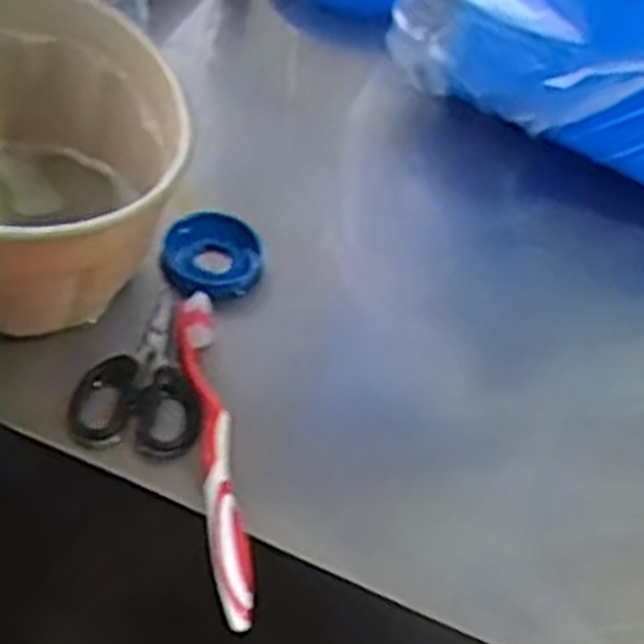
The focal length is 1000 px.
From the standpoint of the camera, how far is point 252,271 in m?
0.576

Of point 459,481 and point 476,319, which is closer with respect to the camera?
point 459,481

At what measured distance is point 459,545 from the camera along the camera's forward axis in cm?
49.7

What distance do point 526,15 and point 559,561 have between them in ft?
1.011

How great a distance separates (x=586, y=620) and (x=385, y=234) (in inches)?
12.63

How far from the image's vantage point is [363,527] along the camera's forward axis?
0.482 m

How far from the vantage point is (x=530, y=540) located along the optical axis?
0.513 m

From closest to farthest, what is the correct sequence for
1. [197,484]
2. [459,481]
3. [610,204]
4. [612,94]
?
[197,484]
[459,481]
[612,94]
[610,204]

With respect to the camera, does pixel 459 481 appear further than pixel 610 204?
No

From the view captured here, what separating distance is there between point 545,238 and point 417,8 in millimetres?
176

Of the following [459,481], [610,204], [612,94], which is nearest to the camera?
[459,481]

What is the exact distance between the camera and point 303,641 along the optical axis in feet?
2.202

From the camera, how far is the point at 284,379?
0.550 m

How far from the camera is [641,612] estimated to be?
1.608 feet

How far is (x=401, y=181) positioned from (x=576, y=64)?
162mm

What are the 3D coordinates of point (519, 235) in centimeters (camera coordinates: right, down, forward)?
(12.9, -5.6, 66.6)

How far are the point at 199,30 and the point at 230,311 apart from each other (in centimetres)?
33.3

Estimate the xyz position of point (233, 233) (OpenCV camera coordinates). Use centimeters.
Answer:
(-5.1, -5.1, 58.2)

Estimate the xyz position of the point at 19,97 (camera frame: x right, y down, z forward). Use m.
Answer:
(-0.171, -0.127, 0.573)

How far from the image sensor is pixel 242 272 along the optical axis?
1.868ft

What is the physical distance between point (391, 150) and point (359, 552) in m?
0.346

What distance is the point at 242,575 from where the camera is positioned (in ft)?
1.448

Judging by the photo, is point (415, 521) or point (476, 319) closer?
point (415, 521)
